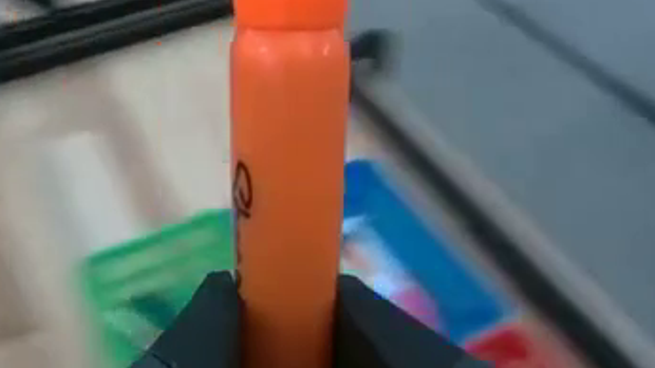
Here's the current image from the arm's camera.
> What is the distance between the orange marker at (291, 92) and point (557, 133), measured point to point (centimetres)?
approx. 195.0 centimetres
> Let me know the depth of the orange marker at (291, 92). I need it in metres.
approx. 0.082 metres
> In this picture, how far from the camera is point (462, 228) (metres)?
approx. 0.495 metres
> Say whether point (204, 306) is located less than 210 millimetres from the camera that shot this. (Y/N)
Y
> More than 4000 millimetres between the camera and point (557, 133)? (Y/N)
N
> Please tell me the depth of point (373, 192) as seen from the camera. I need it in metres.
approx. 0.464 metres
